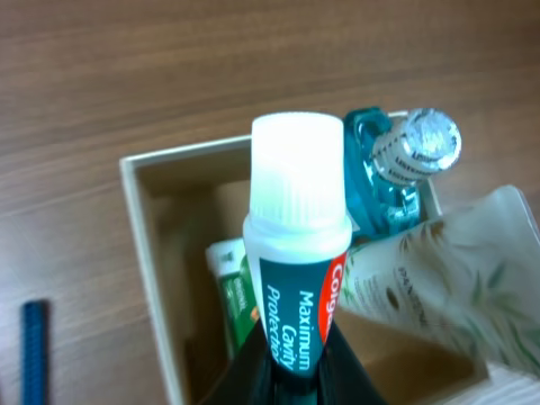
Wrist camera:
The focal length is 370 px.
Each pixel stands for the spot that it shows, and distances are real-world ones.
The direct distance between the point at (102, 83) and the point at (77, 126) works out to 4.3 cm.
The point at (449, 45) is farther from the camera than the point at (115, 197) by 8.4 cm.
Between the point at (402, 217) and the point at (102, 83), the object deeper in the scene is the point at (102, 83).
Looking through the camera, the point at (311, 329) is about 6.4 cm away.
Looking through the camera, the point at (344, 368) is about 6.4 cm away.
Measured point to point, the point at (311, 329) and the point at (344, 368) are 1.0 cm apart.
The point at (77, 126) is at a depth of 31.0 cm.
